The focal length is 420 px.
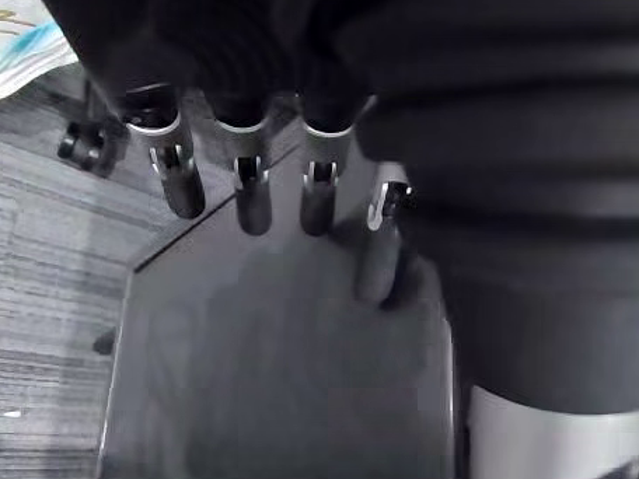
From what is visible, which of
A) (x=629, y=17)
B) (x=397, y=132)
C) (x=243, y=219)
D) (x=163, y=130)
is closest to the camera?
(x=629, y=17)

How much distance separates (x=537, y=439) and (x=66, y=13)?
9.5cm

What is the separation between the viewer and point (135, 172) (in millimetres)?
664

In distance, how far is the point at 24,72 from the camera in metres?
0.524

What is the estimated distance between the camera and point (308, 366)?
17.1 cm

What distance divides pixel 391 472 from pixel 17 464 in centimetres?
56.5

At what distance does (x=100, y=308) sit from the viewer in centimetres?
58.6

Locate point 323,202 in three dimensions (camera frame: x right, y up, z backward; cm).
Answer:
(0.1, 1.3, -14.9)

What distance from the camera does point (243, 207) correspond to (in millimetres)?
153

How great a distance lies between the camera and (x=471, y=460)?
7.4 cm

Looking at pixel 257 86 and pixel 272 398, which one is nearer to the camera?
pixel 257 86

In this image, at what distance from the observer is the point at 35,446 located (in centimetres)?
50.6

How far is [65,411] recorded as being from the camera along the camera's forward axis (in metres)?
0.531

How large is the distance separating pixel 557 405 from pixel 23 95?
2.374ft

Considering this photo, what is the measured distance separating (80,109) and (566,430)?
0.727 metres

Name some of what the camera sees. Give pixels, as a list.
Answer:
- dark cabinet (273, 430)

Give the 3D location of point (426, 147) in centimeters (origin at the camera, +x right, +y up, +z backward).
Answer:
(1.4, 1.2, -5.6)

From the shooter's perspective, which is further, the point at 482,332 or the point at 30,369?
the point at 30,369
